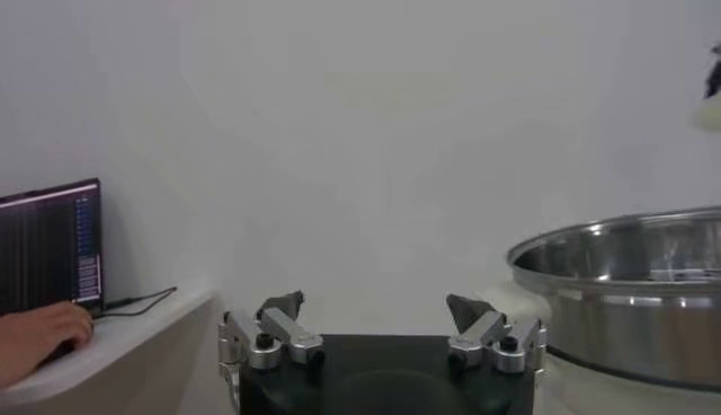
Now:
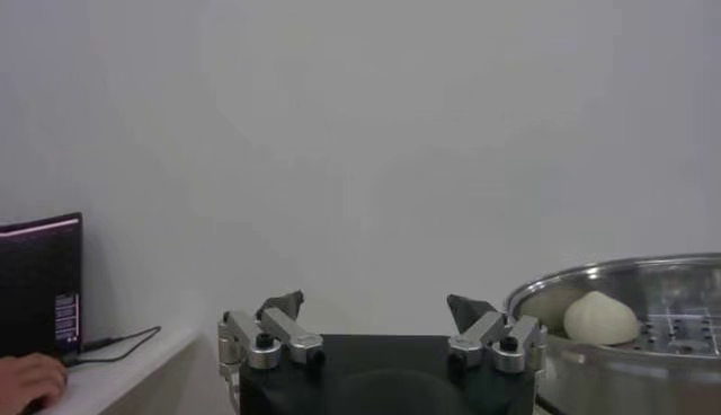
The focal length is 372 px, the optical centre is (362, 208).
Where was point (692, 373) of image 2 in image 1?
[682, 301]
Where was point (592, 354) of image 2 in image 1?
[589, 290]
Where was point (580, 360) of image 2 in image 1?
[577, 297]
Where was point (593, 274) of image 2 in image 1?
[596, 231]
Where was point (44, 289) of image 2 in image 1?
[66, 250]
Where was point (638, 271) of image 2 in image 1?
[641, 227]
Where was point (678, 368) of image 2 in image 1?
[671, 296]
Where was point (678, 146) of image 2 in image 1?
[690, 107]
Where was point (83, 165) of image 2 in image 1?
[99, 131]
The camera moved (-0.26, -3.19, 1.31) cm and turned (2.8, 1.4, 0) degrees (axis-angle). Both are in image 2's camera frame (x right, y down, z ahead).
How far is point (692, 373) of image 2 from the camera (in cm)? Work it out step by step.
In image 1: (682, 301)
Lens distortion: small
With the camera's turn undone = (682, 301) rotated by (-2.8, -1.4, 0) degrees = (671, 318)
Shift in y = 318 − 373 = -55 px
Pixels from centre = 318 − 208 = 110 px
Depth = (focal length × move down − pixels from centre × move ahead) ÷ shift = (372 × (-3.19) − 110 × 1.31) ÷ (-55) = (-1186.68 − 144.1) ÷ (-55) = -1330.78 ÷ (-55) = 24.2 cm
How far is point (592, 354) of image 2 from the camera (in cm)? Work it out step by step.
In image 1: (589, 290)
Lens distortion: small
With the camera's turn undone = (589, 290) rotated by (-2.8, -1.4, 0) degrees = (579, 308)
Shift in y = 308 − 354 = -46 px
Pixels from centre = 308 − 208 = 100 px
Depth = (focal length × move down − pixels from centre × move ahead) ÷ shift = (372 × (-3.19) − 100 × 1.31) ÷ (-46) = (-1186.68 − 131) ÷ (-46) = -1317.68 ÷ (-46) = 28.6 cm
